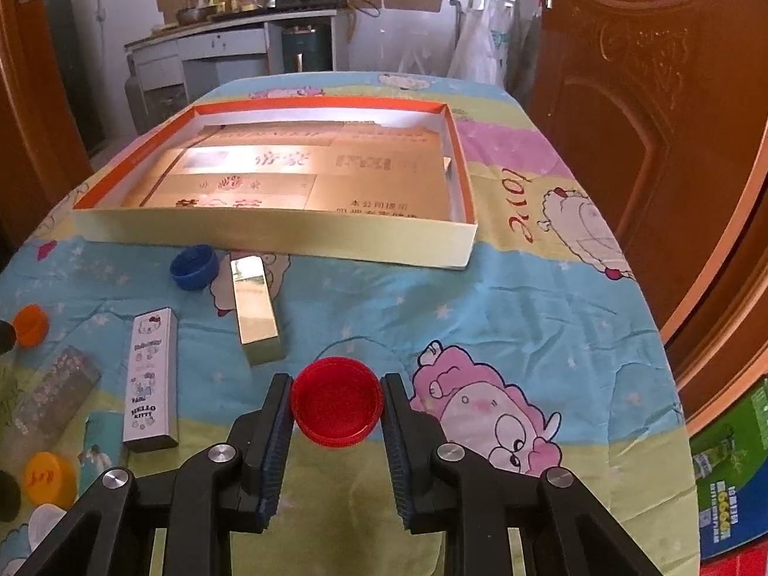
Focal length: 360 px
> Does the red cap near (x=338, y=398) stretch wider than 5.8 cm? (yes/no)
No
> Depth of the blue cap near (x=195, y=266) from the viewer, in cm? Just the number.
21.0
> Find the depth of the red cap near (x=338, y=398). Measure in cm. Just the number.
11.1
